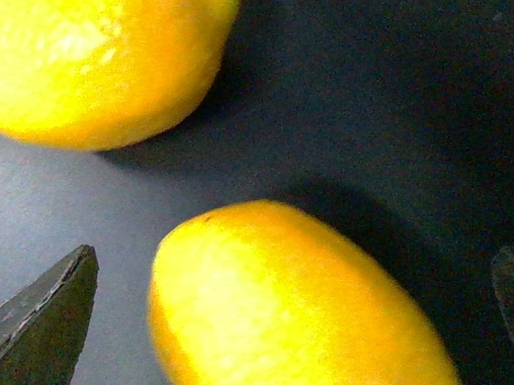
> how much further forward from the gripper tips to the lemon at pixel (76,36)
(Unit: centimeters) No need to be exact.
3
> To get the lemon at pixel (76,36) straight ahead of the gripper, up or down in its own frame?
up
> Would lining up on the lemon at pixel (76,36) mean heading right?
Nope
